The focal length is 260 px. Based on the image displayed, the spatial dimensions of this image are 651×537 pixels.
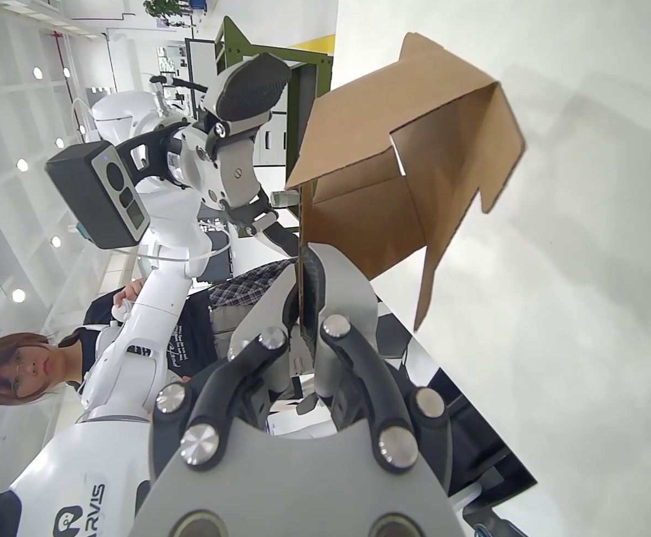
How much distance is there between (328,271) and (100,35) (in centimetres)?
727.8

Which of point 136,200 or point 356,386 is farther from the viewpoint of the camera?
point 136,200

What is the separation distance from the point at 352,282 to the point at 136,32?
275.76 inches

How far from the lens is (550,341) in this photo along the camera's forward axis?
27.9cm

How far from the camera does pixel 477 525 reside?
65.3cm

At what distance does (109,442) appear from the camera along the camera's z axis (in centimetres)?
31.4

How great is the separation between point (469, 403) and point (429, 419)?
2.827 feet

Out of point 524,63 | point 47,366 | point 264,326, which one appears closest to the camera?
point 264,326

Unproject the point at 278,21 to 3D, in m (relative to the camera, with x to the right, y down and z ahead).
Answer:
(-0.390, -2.081, 2.059)

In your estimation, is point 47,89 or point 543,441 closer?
point 543,441

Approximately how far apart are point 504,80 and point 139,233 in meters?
0.372

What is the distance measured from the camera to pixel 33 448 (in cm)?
304.7

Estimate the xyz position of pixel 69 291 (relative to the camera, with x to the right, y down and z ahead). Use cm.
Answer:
(-478.3, 43.5, 441.8)

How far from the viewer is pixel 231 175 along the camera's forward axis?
0.215 metres

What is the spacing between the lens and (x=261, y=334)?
8.6 cm

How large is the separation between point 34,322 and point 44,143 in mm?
3182

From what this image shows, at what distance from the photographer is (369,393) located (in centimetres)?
6.7

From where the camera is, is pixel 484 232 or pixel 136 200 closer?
pixel 136 200

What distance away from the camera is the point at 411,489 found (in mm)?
52

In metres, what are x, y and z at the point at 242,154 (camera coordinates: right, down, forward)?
(-0.070, -0.095, 0.212)

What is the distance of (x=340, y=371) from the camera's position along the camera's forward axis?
0.265 feet

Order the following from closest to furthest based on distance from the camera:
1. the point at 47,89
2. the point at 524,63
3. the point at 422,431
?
the point at 422,431
the point at 524,63
the point at 47,89

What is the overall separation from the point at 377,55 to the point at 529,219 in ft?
1.162
